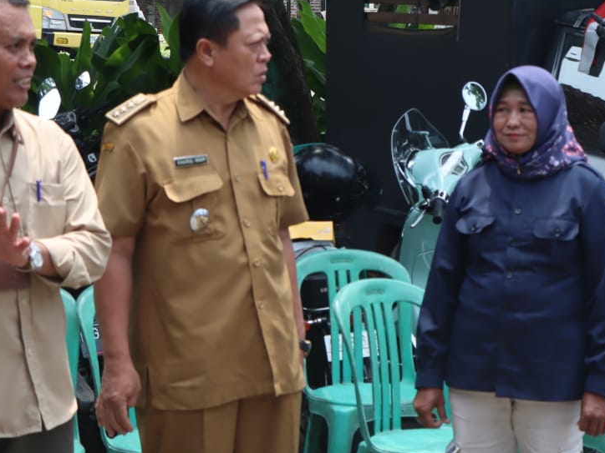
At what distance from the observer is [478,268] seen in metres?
4.29

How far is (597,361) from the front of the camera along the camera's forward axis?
4.14 metres

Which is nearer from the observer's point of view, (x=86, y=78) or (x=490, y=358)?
(x=490, y=358)

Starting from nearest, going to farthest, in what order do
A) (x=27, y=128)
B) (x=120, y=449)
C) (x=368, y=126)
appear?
(x=27, y=128) → (x=120, y=449) → (x=368, y=126)

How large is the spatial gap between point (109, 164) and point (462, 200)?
1026mm

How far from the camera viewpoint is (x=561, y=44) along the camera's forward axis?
22.9 ft

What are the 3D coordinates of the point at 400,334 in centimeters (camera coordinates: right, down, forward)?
(36, 40, 559)

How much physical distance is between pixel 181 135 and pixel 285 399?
0.76 m

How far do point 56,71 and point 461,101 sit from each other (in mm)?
2932

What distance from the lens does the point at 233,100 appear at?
4036 millimetres

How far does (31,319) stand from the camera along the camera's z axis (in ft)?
11.9

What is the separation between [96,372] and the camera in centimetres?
521

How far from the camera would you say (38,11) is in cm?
2932

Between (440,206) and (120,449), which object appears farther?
(440,206)

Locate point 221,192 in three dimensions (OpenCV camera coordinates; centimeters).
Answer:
(-21, -9, 401)

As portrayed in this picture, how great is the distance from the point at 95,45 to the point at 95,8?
20605 millimetres

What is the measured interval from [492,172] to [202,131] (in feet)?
2.82

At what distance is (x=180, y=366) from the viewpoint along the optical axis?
396 centimetres

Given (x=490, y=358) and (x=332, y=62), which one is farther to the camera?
(x=332, y=62)

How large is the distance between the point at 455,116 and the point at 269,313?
359 centimetres

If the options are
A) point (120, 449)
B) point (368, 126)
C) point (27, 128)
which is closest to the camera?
point (27, 128)

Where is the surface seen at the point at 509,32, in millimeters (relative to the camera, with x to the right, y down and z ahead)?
(947, -894, 6917)

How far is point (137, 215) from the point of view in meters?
3.96
